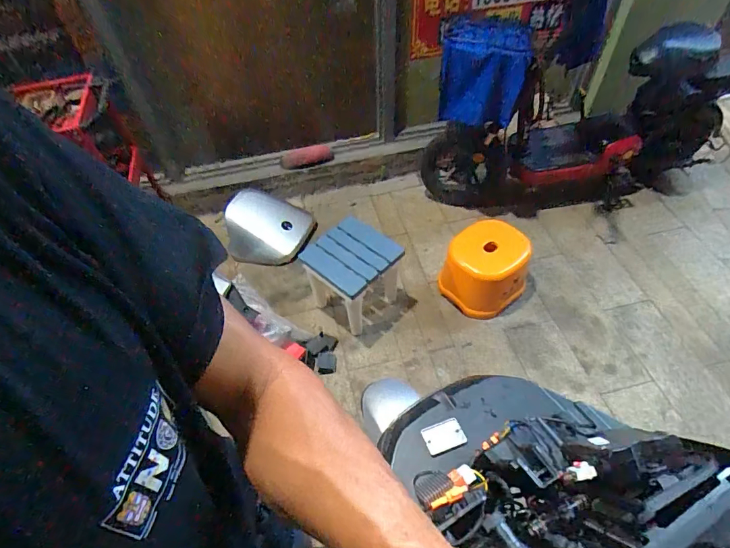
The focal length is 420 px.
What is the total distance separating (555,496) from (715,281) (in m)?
1.63

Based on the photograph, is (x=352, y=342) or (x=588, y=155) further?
(x=588, y=155)

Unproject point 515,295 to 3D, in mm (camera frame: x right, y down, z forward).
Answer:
(537, 76, 1493)

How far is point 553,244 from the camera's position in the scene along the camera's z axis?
1.69 meters

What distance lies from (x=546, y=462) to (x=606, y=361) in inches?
43.57

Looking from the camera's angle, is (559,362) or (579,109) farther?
(579,109)

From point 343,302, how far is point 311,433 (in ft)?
3.80

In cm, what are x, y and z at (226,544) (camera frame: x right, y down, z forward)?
(-11.8, 23.0, 35.6)

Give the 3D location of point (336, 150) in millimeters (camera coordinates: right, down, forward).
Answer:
(-117, -504, 1715)

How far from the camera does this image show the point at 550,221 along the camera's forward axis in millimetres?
1746

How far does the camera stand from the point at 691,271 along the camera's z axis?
1611 mm

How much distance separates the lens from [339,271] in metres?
1.31

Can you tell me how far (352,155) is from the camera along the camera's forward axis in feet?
5.52

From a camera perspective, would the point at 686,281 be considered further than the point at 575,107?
No

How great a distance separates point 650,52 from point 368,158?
3.592 feet

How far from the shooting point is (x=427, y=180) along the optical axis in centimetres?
175.6

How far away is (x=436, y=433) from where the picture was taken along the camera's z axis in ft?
1.88

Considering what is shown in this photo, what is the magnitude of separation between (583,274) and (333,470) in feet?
5.20

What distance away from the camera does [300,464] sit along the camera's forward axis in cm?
28.4

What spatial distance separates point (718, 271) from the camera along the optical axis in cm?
162.1

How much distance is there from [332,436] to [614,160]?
1931 millimetres

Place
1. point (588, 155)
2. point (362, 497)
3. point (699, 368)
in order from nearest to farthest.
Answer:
point (362, 497) < point (699, 368) < point (588, 155)

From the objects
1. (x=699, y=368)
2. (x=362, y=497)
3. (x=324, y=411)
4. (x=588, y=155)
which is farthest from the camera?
(x=588, y=155)
